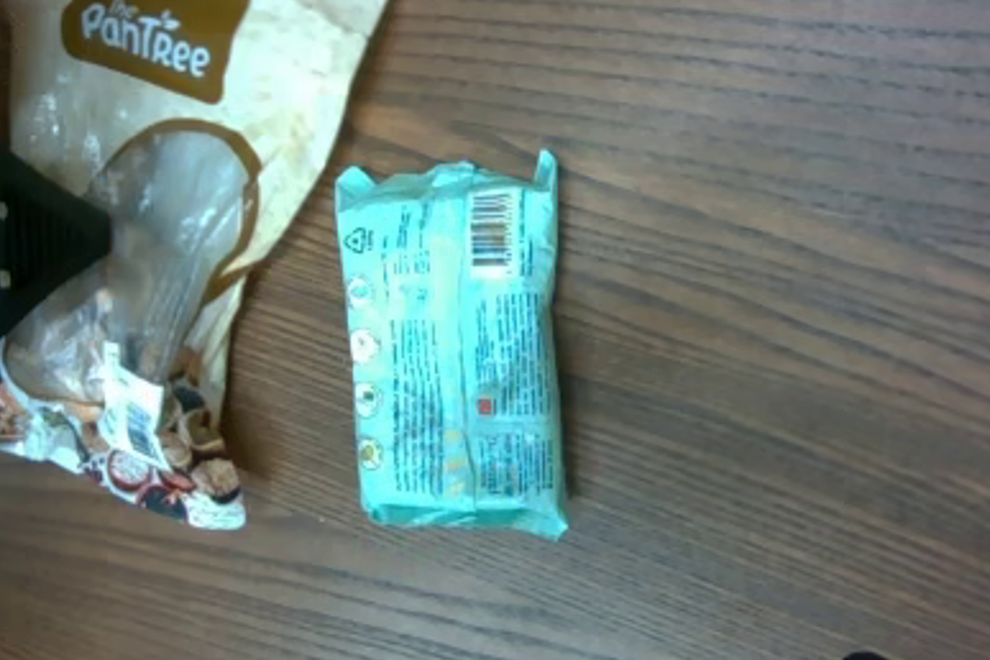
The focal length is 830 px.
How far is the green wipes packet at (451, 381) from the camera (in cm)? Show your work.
True size ≈ 12.5 cm
Edge pixels: (445, 165), (456, 525)
Size in the image = √((456 - 445)² + (525 - 165)²) = 360 px
Depth = focal length · true size / size in the image = 830 · 12.5 / 360 = 28.8 cm
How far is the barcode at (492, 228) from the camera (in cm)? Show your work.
True size ≈ 2.7 cm
Edge pixels: (492, 193), (492, 277)
Size in the image = 277 - 193 = 84 px
Depth = focal length · true size / size in the image = 830 · 2.7 / 84 = 26.7 cm
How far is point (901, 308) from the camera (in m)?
0.26
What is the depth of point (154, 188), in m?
0.30
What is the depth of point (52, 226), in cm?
28.1
